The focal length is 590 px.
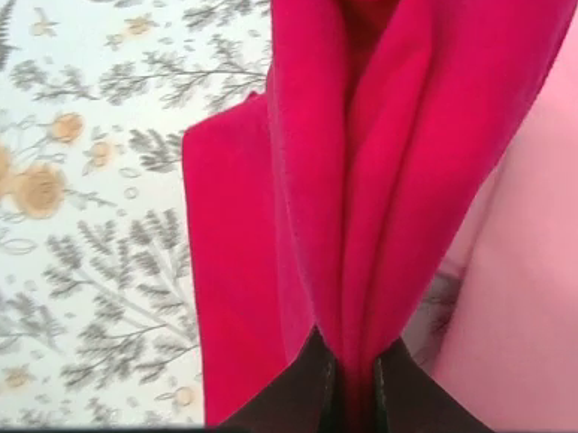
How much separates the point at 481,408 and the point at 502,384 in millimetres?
12

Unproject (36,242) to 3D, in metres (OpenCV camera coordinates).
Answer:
(-0.136, 0.015, 0.337)

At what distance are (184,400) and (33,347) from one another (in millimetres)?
91

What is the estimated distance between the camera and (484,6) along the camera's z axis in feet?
0.368

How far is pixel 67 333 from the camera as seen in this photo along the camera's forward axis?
321mm

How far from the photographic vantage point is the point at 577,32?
0.239 meters

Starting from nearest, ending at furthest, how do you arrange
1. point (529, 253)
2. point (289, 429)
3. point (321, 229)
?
1. point (289, 429)
2. point (321, 229)
3. point (529, 253)

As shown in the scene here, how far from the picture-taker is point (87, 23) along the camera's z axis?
1.168 feet

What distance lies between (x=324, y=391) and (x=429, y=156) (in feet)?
0.154

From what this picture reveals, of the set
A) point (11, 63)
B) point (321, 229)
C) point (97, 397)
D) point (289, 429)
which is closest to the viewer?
point (289, 429)

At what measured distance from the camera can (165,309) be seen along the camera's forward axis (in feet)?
1.010

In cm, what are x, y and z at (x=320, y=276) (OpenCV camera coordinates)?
(0.6, 1.1, 10.7)

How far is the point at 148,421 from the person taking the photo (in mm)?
299

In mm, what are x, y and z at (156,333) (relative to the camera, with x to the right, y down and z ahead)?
(-67, 60, 307)

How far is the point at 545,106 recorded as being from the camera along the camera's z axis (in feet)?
0.774

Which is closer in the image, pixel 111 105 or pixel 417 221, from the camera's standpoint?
pixel 417 221

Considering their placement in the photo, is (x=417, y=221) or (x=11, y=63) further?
(x=11, y=63)

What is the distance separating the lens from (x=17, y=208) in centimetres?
34.5

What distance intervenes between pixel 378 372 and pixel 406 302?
15mm

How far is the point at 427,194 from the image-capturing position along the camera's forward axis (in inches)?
4.23

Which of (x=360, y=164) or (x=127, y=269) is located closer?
(x=360, y=164)

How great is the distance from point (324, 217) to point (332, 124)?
1.8 cm

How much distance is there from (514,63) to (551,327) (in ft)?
0.469
